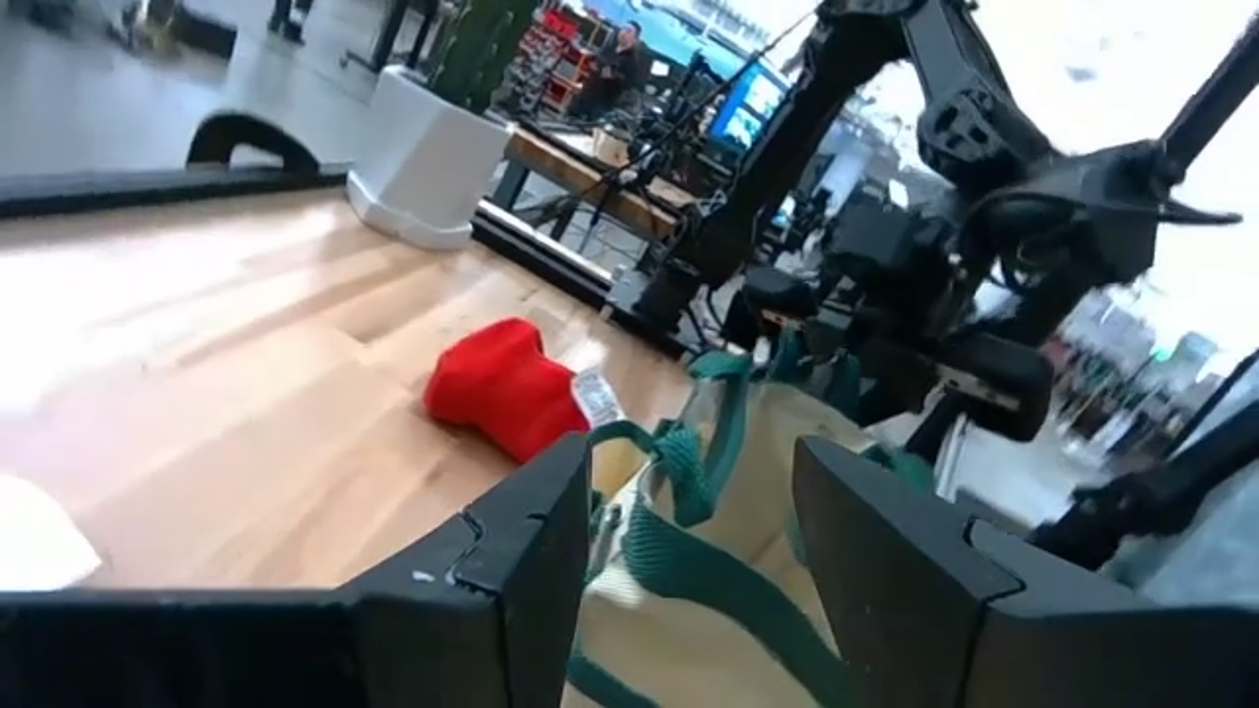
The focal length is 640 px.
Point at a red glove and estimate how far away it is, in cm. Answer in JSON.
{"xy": [500, 390], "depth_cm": 39.8}
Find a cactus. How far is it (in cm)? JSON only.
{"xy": [486, 46], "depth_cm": 59.7}
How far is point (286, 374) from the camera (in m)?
0.374
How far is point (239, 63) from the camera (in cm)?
378.1
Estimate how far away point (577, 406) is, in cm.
39.1
